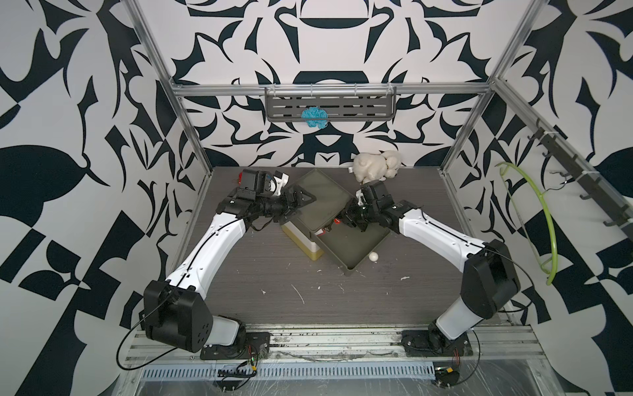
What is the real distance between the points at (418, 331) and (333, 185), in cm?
54.2
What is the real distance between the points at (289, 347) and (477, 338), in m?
0.543
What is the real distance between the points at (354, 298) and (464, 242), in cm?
47.0
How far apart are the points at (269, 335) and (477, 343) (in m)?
0.605
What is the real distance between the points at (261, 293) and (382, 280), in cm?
42.6
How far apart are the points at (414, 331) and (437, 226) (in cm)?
41.4
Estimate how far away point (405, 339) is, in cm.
74.3
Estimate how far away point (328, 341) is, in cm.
76.3
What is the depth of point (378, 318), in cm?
80.7
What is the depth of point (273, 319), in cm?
80.1
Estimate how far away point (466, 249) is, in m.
0.488
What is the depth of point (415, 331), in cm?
78.9
